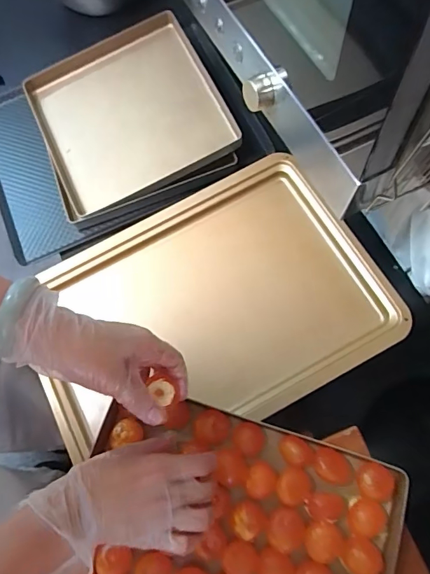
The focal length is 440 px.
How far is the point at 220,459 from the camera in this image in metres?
0.408

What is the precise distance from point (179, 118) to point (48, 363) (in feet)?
1.710

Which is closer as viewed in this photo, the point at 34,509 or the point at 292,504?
the point at 34,509

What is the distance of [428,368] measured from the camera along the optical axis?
1.024m

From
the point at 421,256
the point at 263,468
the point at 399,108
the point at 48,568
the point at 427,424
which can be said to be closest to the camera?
the point at 48,568

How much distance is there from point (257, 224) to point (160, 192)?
0.527ft

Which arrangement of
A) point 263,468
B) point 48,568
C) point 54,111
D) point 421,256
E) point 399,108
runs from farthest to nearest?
point 54,111 → point 421,256 → point 263,468 → point 399,108 → point 48,568

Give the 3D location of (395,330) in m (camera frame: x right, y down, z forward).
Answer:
(0.243, 0.059, 0.594)

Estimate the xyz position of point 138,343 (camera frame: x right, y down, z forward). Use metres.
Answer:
(-0.061, 0.046, 0.357)

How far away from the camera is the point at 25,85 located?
0.759 metres

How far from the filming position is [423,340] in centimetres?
94.8

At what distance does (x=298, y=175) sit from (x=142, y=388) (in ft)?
1.543

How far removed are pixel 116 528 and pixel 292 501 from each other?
0.511 ft

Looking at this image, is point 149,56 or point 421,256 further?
point 149,56

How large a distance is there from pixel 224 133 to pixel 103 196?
0.213 metres

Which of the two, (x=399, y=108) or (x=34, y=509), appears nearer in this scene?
(x=34, y=509)

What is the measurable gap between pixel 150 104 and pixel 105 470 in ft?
1.950

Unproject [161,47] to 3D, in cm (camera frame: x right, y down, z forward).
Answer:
(-9.4, -41.8, 77.1)

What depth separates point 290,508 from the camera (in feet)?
1.311

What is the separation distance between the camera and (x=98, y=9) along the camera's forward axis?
86.3 cm

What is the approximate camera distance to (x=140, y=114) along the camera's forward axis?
2.426 ft

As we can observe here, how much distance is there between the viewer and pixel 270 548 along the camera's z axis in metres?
0.388

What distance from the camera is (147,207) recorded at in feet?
2.324
